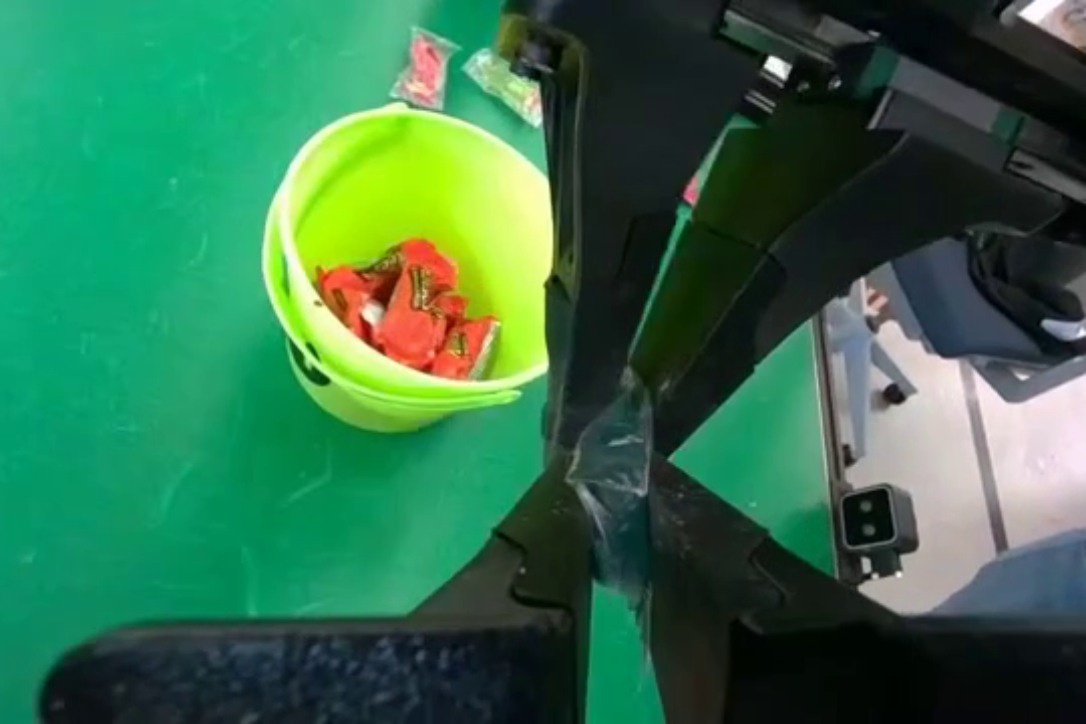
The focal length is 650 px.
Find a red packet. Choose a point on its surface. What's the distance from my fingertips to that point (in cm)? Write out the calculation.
Where the fingertips would meet: at (613, 482), depth ≈ 11.0 cm
Red packet: at (463, 358), depth ≈ 35.5 cm
Forward = object depth - fingertip depth = 35.5 - 11.0 = 24.5 cm
Right of the fingertips ≈ -5.9 cm
Down from the fingertips ≈ -2.4 cm
Total distance = √(forward² + right² + down²) = √(24.5² + (-5.9)² + (-2.4)²) = 25.3 cm
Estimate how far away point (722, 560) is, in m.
0.069
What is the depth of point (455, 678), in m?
0.036
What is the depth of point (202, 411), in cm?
32.5
